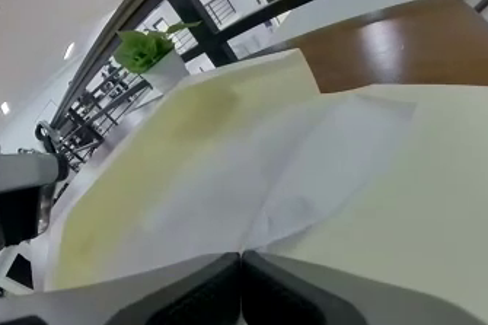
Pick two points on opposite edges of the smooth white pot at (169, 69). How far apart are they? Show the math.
True size: about 8.7 cm
Edges: (152, 85), (182, 61)
Size in the image = sqrt((182 - 152)^2 + (85 - 61)^2) = 38 px
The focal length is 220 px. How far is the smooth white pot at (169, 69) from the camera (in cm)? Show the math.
Depth = focal length * true size / size in the image = 220 * 8.7 / 38 = 50.4 cm
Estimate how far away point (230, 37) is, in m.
0.523
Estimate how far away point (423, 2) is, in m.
0.237
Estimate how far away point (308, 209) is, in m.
0.144
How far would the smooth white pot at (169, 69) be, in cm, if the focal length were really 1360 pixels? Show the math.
Depth = focal length * true size / size in the image = 1360 * 8.7 / 38 = 311.4 cm
